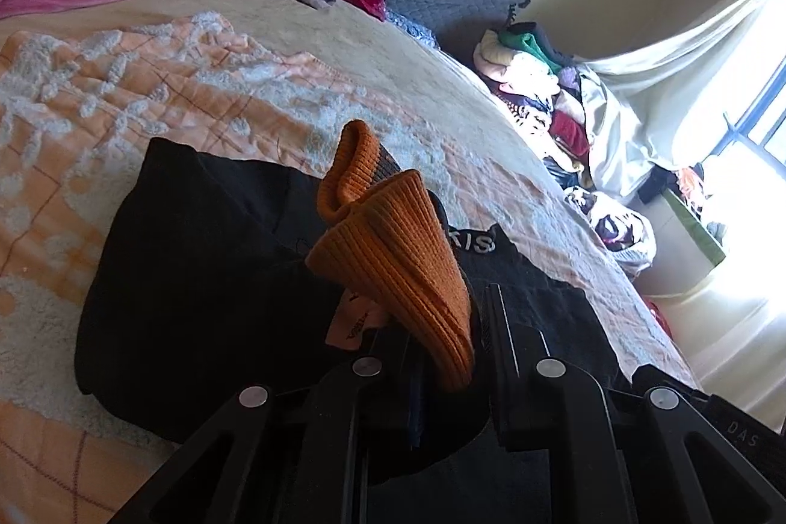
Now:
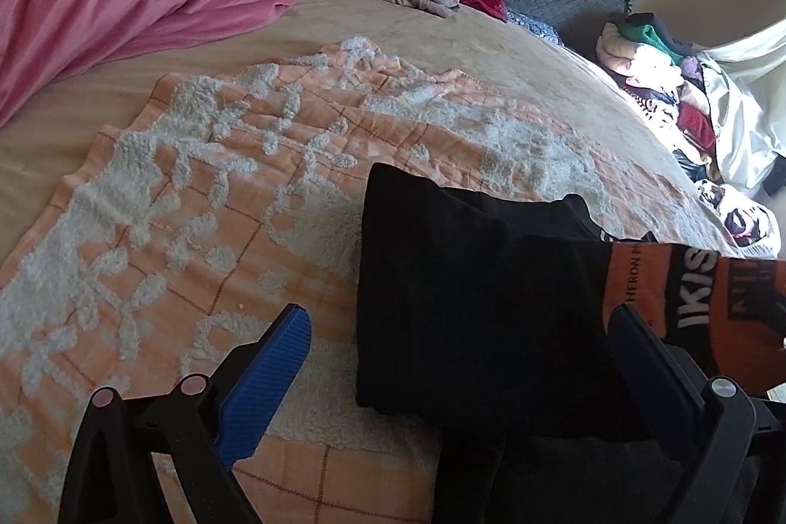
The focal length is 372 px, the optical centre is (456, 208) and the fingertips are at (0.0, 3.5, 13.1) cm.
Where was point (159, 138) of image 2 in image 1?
out of view
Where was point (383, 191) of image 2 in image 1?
[155, 160]
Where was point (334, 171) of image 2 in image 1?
[142, 138]
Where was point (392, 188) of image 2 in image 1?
[162, 158]
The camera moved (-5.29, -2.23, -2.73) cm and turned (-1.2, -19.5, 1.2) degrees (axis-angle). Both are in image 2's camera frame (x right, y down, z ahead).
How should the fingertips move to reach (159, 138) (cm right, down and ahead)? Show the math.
In image 1: out of view, so can't triangulate
Depth by eye ≈ 20.5 cm
Right of the camera ≈ -21.9 cm
Down from the camera ≈ -5.1 cm
From the fingertips = (right, down, depth) - fingertips = (-21.9, -5.1, 20.5) - (0.0, 3.5, 13.1) = (-21.9, -8.6, 7.4) cm
Between the fingers? no
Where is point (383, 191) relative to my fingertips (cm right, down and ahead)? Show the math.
In image 1: (155, 160)
Lens distortion: too large to triangulate
Depth by eye ≈ 22.7 cm
Right of the camera = (x - centre x) · depth / focal length = (383 - 456) · 22.7 / 372 = -4.5 cm
Down from the camera = (y - centre y) · depth / focal length = (191 - 208) · 22.7 / 372 = -1.0 cm
From the fingertips = (right, down, depth) - fingertips = (-4.5, -1.0, 22.7) - (0.0, 3.5, 13.1) = (-4.5, -4.5, 9.6) cm
Between the fingers? no
